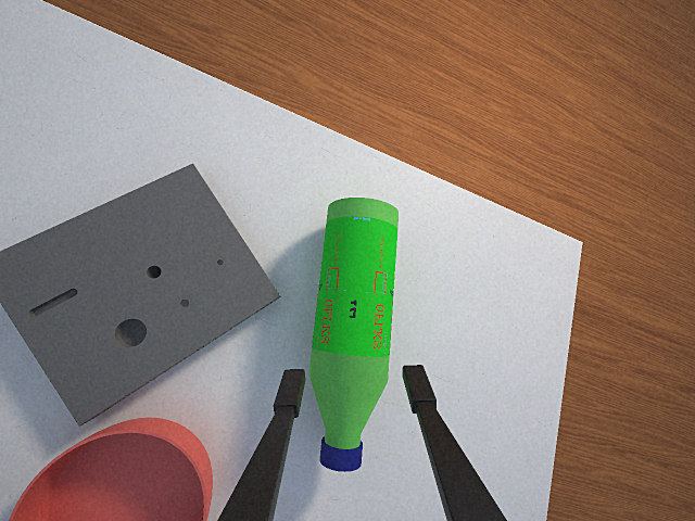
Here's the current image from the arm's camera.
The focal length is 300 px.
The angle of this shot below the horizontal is 73°.
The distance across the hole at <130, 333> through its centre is 0.020 m.
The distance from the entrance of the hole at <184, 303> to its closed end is 0.003 m.
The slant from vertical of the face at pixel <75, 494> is 90°.
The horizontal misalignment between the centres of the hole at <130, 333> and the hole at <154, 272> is 0.045 m.
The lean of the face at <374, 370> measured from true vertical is 68°.
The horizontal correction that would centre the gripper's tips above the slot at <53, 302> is 0.188 m.
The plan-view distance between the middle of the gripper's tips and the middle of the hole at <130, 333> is 0.137 m.
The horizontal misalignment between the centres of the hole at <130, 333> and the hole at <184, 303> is 0.039 m.
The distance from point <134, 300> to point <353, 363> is 0.162 m.
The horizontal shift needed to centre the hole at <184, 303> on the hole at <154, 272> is 0.032 m.
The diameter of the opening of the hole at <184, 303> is 0.006 m.
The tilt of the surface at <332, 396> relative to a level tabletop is 42°.
